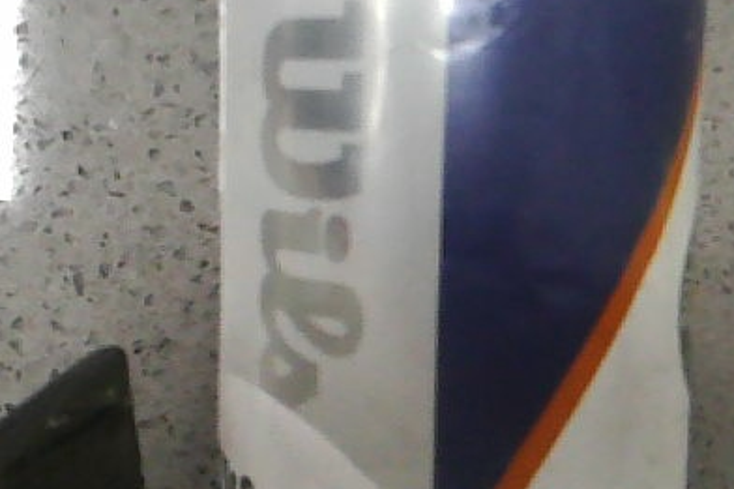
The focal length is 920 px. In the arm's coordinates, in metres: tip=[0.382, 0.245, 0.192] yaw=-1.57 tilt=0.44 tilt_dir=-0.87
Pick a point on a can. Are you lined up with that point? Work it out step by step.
Can: pixel (454, 193)
Spot straight below the gripper: (452, 405)
Offset right in the image ≈ -0.003 m
Offset up in the image ≈ 0.028 m
Image right, in the arm's axes = (cos(yaw), sin(yaw)) = (cos(-1.57), sin(-1.57)) = (0.001, -1.000)
Image up, in the arm's axes = (-sin(yaw), cos(yaw)) = (1.000, 0.001)
Move = offset right × image right + offset up × image up = -0.003 × (0.001, -1.000) + 0.028 × (1.000, 0.001) = (0.028, 0.003) m
New position = tip + move = (0.382, 0.245) + (0.028, 0.003) = (0.410, 0.248) m
Length of the move = √(0.028² + 0.003²) = 0.028 m
Lined up (within 0.02 m)? 0.028 ≥ 0.02, so no
